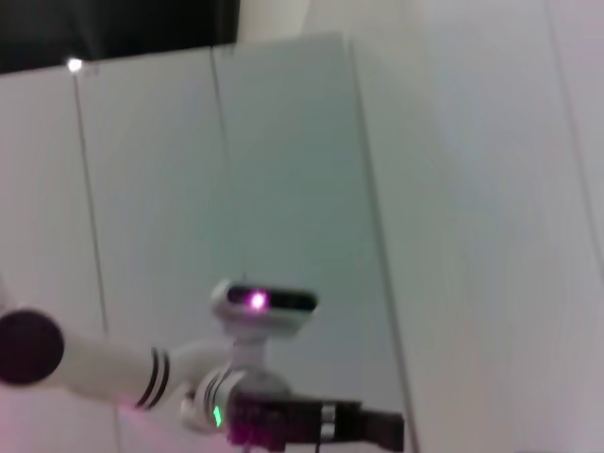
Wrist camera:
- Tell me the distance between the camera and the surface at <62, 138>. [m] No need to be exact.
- 1.5 meters
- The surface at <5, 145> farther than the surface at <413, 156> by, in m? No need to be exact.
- 0.3 meters
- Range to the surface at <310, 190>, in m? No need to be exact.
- 1.5 meters
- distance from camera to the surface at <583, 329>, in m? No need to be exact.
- 0.7 meters
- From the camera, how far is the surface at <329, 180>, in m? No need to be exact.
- 1.5 meters
